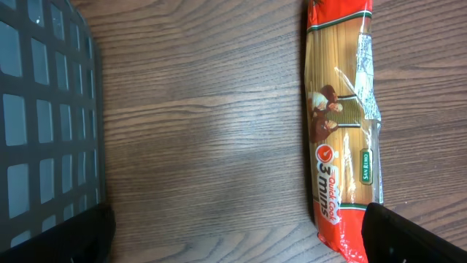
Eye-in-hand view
Query: Operator check: the pasta packet left or right of TCP? Answer in a sentence.
Result: Relative to my fingers, the pasta packet is on my right.
Query: The pasta packet is how far from the camera? Answer in a sentence.
Result: The z-distance from the camera to the pasta packet is 8.8 inches.
